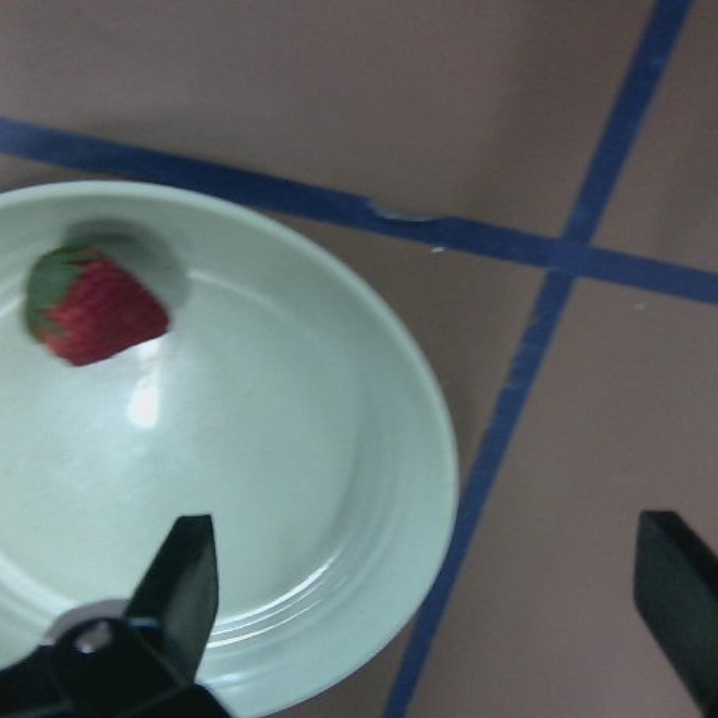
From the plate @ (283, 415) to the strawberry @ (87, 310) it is 6.8 cm.
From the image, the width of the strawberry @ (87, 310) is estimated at 3.3 cm.
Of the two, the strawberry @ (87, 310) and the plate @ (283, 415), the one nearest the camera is the strawberry.
